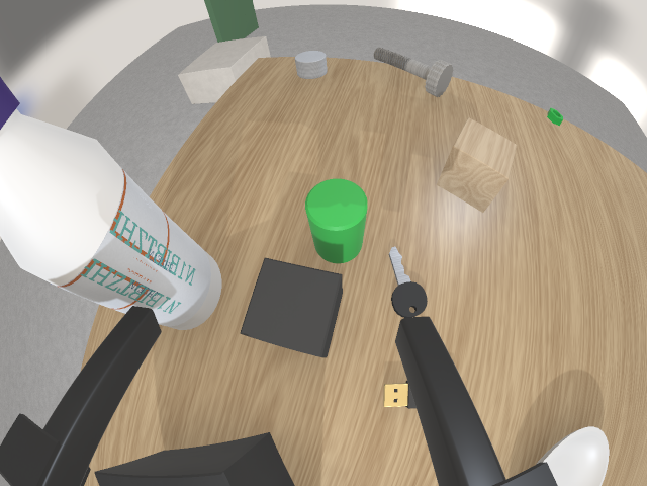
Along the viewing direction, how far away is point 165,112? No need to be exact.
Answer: Looks like 183 cm.
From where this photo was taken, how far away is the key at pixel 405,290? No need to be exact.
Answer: Somewhere near 14 cm.
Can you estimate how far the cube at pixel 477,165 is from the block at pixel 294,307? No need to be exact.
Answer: Somewhere around 13 cm.
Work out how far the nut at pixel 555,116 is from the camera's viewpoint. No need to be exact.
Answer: Maybe 19 cm.
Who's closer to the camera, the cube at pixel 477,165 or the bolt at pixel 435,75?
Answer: The cube.
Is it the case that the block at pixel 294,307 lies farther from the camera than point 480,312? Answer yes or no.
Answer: No.
